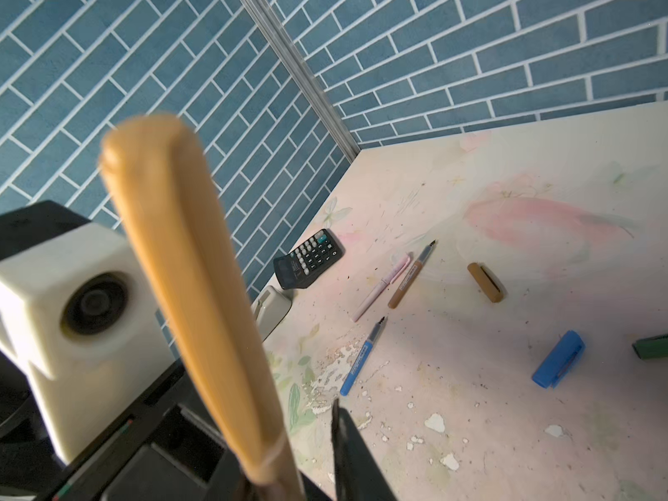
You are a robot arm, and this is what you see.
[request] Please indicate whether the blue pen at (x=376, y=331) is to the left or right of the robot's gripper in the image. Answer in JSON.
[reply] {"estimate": "right"}
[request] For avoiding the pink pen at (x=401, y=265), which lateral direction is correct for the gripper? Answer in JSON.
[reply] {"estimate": "left"}
